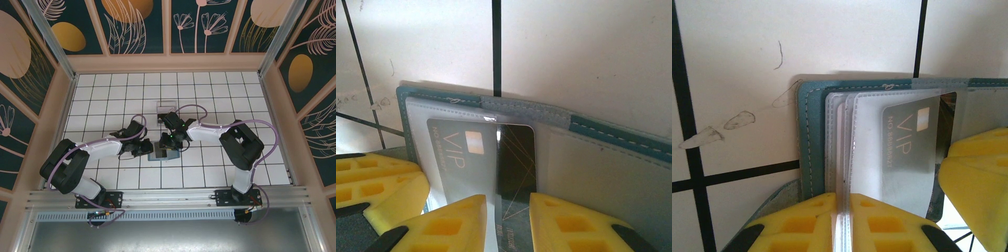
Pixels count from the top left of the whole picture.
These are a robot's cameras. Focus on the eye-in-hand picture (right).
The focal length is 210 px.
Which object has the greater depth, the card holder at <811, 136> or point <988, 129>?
point <988, 129>
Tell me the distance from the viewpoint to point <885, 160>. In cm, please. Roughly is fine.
around 10 centimeters
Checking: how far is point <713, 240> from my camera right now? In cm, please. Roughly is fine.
around 8 centimeters
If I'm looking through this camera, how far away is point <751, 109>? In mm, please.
around 74 millimeters
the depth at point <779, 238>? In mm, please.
around 57 millimeters
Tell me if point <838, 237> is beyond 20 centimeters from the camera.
nope
